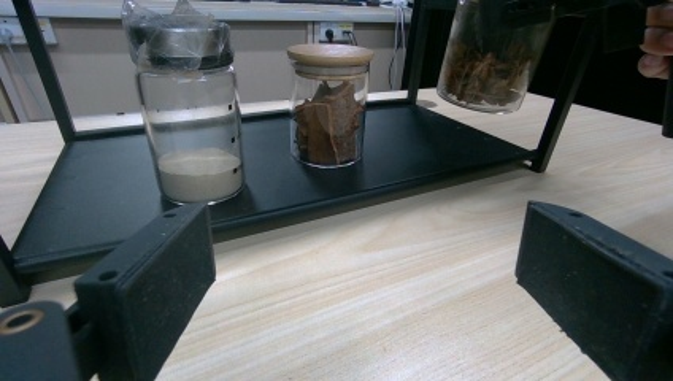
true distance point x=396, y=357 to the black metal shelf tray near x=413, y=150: 22 centimeters
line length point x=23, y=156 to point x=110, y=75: 130 centimeters
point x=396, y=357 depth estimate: 15 centimeters
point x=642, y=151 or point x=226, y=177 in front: point x=226, y=177
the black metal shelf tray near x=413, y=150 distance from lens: 33 centimeters
